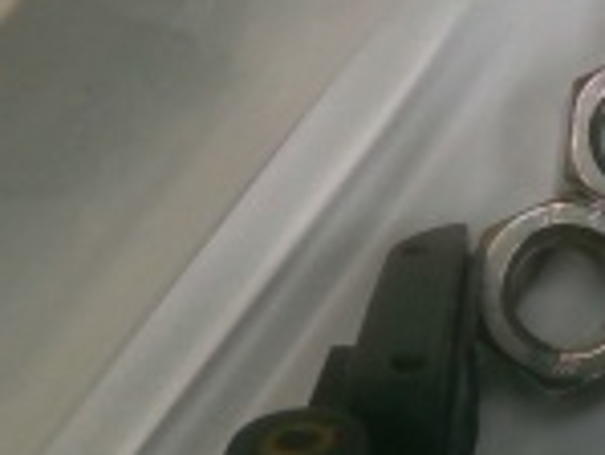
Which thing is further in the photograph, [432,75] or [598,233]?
[432,75]

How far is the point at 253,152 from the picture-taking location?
11.8 centimetres

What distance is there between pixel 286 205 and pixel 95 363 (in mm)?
31

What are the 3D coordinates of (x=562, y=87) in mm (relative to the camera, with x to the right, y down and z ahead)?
(34, -18, 112)

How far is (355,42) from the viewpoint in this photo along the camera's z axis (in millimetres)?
117

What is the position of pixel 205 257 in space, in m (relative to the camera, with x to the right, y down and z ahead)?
(-0.012, 0.004, 0.117)

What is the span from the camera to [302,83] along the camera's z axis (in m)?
0.118

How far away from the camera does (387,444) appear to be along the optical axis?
0.215 feet

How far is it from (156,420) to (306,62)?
0.161ft

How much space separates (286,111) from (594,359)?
0.051 meters

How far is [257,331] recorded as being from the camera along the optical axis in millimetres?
115

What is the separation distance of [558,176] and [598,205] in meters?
0.016

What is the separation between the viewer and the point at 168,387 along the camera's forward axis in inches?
4.55

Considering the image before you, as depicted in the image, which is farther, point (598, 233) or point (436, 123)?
point (436, 123)

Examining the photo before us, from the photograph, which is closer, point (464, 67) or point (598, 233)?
point (598, 233)

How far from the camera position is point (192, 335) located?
11.6 centimetres

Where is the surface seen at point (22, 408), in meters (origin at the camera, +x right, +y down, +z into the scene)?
(-0.034, 0.022, 0.118)

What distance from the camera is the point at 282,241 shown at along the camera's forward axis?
11.6cm

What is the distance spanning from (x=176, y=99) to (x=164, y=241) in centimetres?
1.9

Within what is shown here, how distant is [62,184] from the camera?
4.77 inches

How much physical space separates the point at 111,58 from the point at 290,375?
4.7 centimetres
